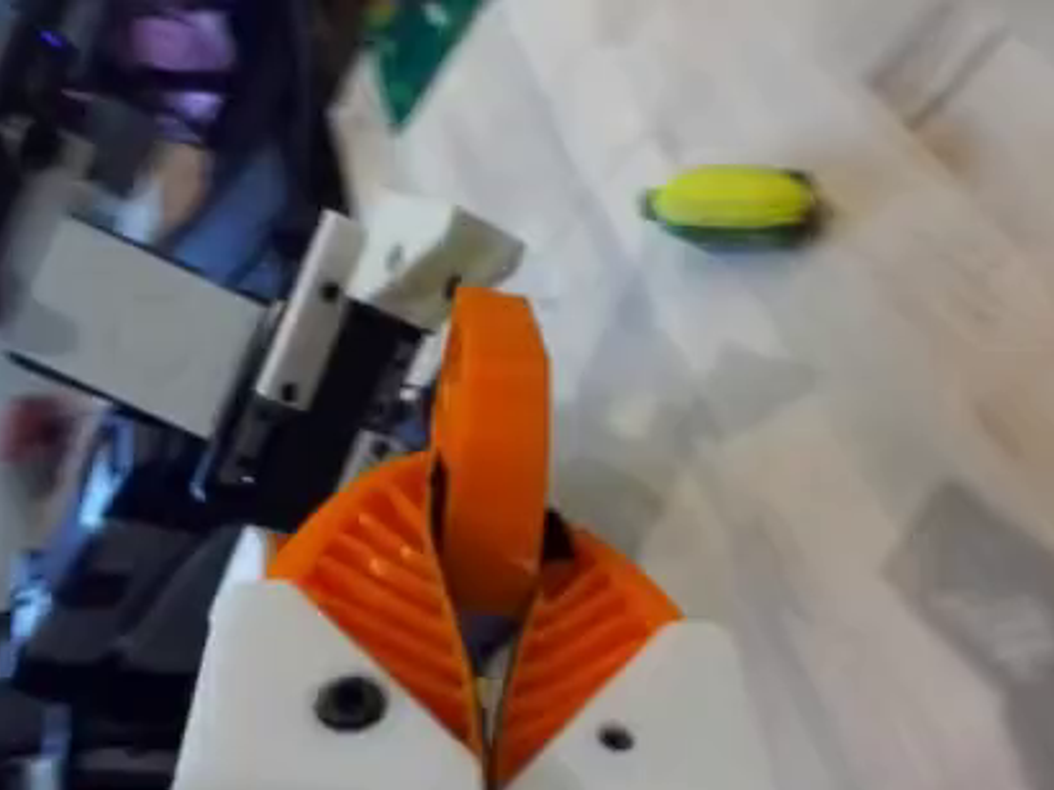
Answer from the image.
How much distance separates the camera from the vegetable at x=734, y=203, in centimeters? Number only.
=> 40.5
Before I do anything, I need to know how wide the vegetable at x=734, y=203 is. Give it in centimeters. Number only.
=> 3.7
